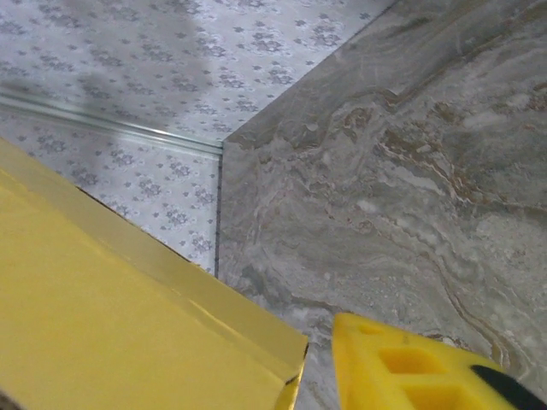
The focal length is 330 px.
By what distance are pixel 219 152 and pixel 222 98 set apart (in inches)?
8.40

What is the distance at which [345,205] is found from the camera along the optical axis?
45.3 cm

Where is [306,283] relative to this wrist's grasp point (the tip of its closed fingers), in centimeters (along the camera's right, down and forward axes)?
(4.6, 8.1, 40.4)

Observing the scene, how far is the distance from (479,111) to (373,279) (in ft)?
0.69

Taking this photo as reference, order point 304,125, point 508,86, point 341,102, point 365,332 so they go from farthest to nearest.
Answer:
point 304,125
point 341,102
point 508,86
point 365,332

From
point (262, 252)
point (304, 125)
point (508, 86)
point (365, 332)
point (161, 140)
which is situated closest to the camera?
point (365, 332)

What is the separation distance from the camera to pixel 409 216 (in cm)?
36.9

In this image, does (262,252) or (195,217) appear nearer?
(262,252)

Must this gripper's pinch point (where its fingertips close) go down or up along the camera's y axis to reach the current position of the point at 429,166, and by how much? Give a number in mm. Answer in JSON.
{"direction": "up", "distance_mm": 77}

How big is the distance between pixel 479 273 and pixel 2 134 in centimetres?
77.8

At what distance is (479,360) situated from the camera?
0.07 m

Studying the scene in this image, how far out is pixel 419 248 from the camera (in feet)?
1.16

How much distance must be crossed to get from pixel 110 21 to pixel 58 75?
190 mm

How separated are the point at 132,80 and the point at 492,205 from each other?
58.0 cm

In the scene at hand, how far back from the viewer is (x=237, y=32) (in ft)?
1.56

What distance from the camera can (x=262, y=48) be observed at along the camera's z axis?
1.672 feet

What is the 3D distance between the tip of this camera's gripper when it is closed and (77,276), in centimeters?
6.2

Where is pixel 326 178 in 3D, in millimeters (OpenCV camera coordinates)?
(76, -39, 493)

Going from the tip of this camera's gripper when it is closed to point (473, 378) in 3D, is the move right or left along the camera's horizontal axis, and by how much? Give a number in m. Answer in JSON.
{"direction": "right", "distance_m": 0.034}

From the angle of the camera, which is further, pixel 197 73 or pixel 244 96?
pixel 244 96

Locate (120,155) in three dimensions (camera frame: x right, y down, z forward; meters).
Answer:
(-0.334, -0.108, 0.723)

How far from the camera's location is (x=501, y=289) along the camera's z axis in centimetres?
28.4

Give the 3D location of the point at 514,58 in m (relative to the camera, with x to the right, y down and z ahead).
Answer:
(0.217, -0.133, 0.300)

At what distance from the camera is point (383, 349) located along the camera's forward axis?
0.07 metres

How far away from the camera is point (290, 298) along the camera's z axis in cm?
52.6

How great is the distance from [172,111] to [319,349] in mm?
533

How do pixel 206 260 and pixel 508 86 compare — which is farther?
pixel 206 260
